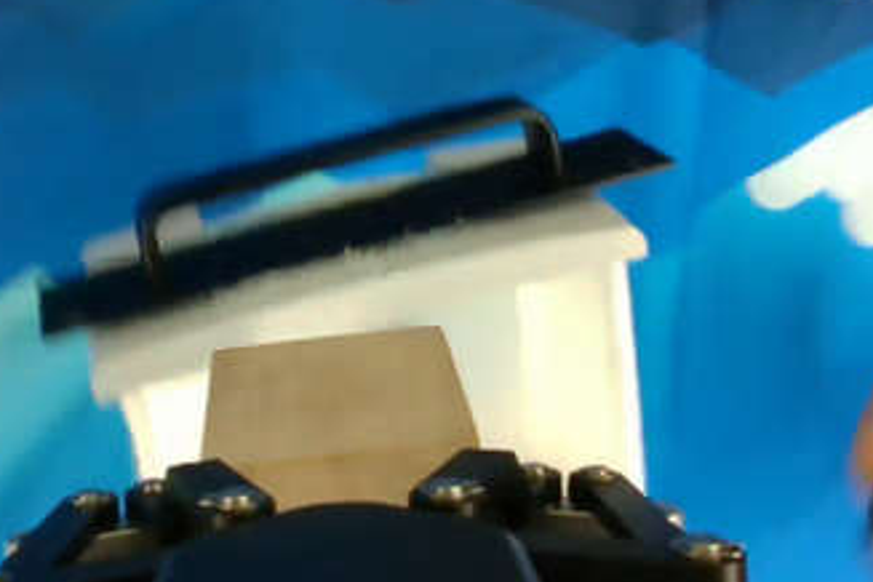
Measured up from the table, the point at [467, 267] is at 18 centimetres.
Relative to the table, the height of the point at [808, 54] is 0 centimetres.
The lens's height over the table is 49 centimetres.
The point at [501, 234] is 17 centimetres above the table.
